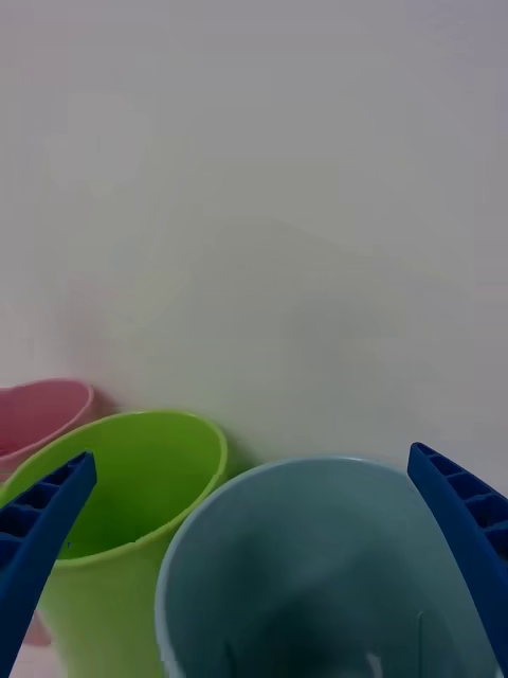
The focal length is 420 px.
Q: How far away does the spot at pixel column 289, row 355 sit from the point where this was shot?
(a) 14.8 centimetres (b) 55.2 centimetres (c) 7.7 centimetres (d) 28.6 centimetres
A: d
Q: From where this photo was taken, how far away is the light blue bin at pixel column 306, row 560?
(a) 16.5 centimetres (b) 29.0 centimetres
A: b
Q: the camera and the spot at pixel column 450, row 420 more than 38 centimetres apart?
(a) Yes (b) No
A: b
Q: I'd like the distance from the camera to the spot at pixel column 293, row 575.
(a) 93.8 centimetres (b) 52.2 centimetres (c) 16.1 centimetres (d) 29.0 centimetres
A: d
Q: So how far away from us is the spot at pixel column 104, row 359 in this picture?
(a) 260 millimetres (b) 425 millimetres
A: b
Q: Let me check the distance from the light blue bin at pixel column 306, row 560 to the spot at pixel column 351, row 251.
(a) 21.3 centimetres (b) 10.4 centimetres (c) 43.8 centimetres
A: a
